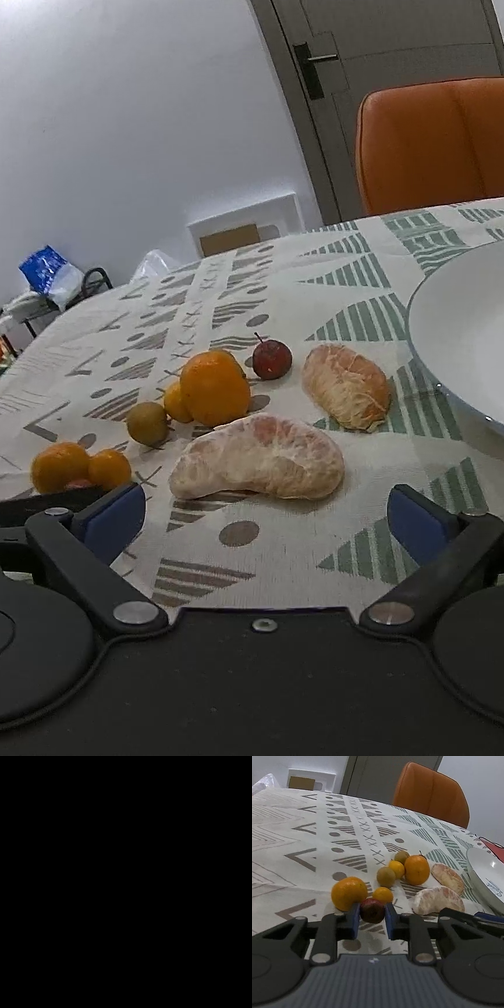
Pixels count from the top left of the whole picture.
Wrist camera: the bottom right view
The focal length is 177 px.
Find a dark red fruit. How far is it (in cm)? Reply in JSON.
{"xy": [371, 911], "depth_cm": 13.5}
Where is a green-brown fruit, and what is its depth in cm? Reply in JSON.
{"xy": [385, 877], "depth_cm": 22.7}
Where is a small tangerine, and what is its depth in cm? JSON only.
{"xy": [382, 894], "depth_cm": 19.7}
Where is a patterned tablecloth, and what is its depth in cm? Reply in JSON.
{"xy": [257, 858], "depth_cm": 19.4}
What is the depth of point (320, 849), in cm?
24.6
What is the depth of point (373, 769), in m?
1.498
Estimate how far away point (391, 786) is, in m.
1.636
